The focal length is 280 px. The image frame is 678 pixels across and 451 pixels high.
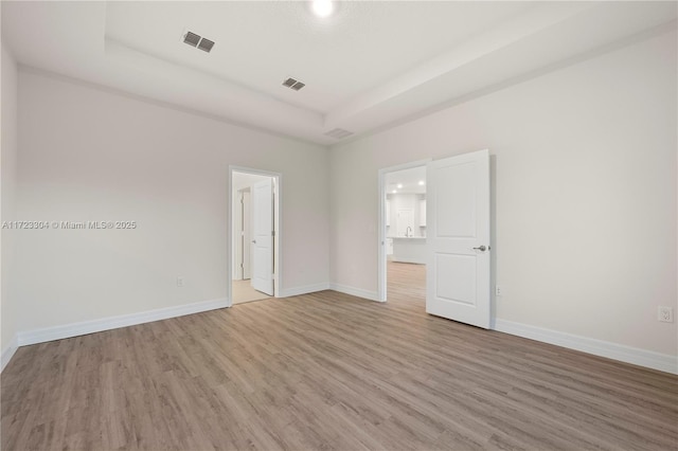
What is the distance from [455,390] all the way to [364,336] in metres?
1.25

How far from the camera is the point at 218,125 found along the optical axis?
438 cm

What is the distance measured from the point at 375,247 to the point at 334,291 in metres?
1.34

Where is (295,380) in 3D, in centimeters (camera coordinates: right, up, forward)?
(-36, -126, 228)

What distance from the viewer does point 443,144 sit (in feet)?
12.9

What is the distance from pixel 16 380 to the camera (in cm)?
226

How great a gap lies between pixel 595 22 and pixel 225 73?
3727 millimetres

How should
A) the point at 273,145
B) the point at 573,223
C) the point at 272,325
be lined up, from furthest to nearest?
the point at 273,145
the point at 272,325
the point at 573,223

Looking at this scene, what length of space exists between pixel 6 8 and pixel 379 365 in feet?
13.6

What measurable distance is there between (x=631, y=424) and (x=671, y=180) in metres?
1.99

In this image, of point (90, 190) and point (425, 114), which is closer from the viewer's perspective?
point (90, 190)

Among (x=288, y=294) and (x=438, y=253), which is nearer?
(x=438, y=253)

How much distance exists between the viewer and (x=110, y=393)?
210 cm

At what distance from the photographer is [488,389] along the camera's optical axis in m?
2.14

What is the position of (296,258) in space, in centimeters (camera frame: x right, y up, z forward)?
(-81, -63, 532)

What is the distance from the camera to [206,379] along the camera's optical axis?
2.29m

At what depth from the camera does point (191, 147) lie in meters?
4.12

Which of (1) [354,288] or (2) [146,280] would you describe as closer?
(2) [146,280]

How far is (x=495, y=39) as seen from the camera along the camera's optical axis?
8.87 feet

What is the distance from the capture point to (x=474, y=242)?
3.50 m

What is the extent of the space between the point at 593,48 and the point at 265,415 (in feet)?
13.9

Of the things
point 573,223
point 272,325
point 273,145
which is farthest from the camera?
point 273,145

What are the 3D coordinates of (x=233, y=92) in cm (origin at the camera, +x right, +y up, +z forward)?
(-139, 175, 371)
